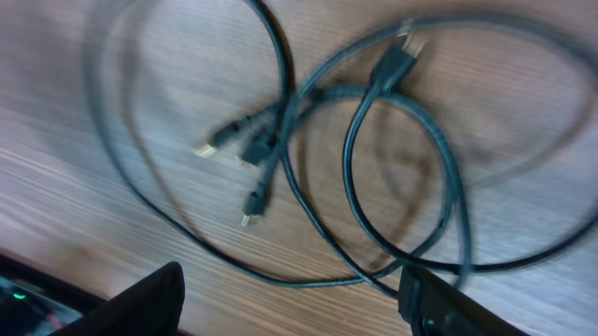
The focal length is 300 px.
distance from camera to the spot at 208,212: 25.7 cm.
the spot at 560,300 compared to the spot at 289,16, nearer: The spot at 289,16.
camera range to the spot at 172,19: 18.4 cm.
